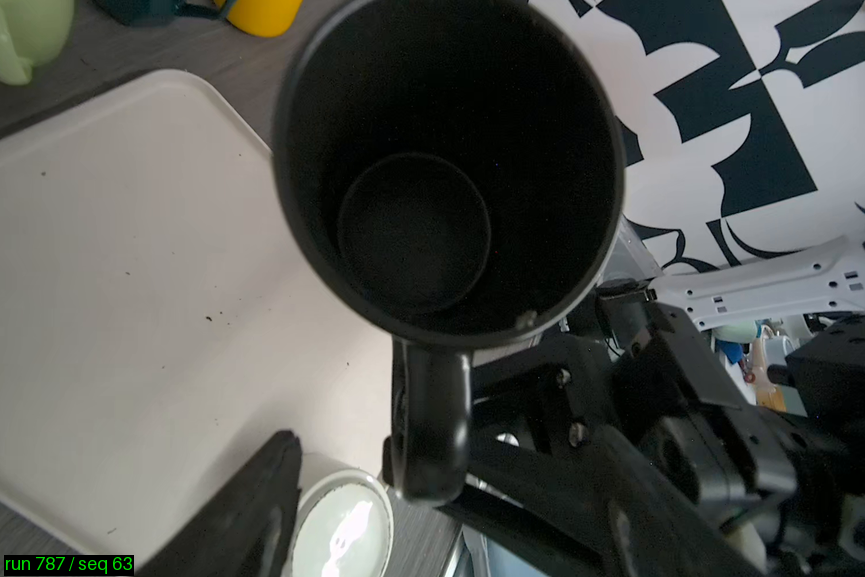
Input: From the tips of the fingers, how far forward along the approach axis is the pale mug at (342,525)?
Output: 8.5 cm
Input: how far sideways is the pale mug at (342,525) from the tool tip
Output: Left 6.4 cm
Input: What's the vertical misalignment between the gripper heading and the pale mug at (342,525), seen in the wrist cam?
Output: Down 18.8 cm
